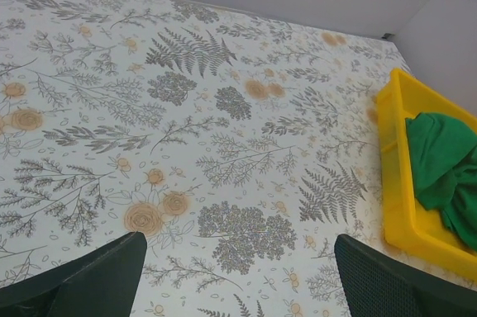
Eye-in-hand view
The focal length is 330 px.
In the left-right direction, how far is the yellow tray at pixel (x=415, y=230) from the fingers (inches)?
My estimate is 9.2in to the right.
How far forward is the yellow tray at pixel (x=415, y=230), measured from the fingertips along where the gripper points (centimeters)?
About 16.4cm.
